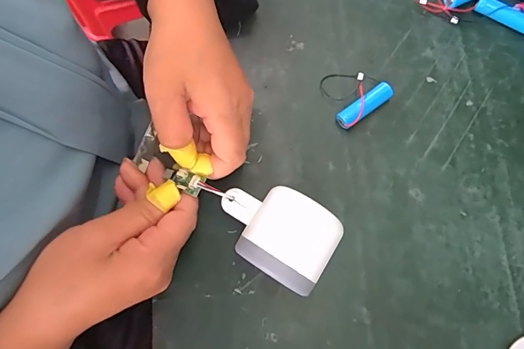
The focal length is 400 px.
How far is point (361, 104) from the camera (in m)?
0.314
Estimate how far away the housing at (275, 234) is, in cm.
27.7
